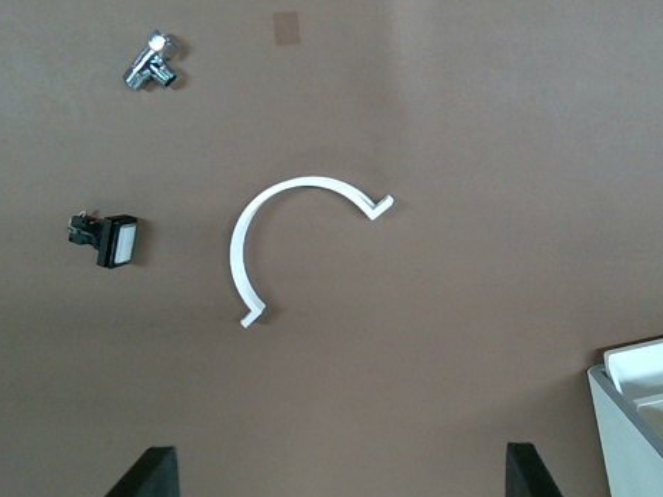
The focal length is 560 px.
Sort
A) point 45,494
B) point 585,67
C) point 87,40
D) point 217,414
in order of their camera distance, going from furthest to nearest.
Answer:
point 45,494
point 217,414
point 87,40
point 585,67

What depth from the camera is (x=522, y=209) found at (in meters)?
0.544

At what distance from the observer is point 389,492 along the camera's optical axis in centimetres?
62.0

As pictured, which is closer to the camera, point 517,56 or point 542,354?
point 517,56

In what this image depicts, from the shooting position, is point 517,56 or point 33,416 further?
point 33,416

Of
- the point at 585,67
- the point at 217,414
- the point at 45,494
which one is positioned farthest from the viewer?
the point at 45,494

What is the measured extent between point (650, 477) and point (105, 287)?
54.8 centimetres

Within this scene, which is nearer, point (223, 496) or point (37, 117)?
point (37, 117)

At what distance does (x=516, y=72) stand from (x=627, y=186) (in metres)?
0.161

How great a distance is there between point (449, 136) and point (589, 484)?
1.374ft

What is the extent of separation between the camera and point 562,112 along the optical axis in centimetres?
52.2

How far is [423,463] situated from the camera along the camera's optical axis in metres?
0.609

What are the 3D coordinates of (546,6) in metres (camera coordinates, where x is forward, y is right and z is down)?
(0.504, 0.203, -0.229)

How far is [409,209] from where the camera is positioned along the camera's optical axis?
0.555 meters

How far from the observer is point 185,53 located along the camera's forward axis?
54.6 cm

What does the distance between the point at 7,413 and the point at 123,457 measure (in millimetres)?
135

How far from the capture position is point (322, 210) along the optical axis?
56.4cm

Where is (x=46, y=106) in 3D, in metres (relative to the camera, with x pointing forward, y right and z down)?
(0.569, -0.280, -0.141)

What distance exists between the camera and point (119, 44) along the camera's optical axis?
1.804ft

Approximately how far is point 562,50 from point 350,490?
1.693 ft

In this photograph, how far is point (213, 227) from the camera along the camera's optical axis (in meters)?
0.577

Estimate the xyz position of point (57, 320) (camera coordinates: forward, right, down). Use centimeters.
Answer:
(61.3, -28.9, 7.7)

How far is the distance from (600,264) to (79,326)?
0.552 meters
